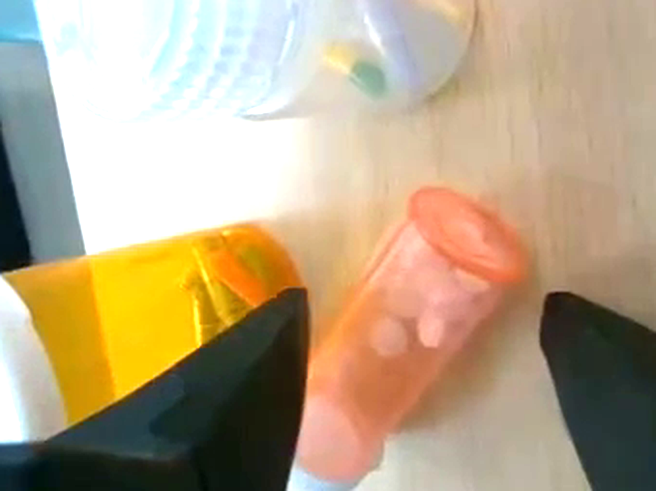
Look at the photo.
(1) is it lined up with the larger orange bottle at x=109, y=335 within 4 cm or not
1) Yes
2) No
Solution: 2
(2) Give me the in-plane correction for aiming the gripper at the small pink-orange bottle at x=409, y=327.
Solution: 0.4 cm left, 0.1 cm down
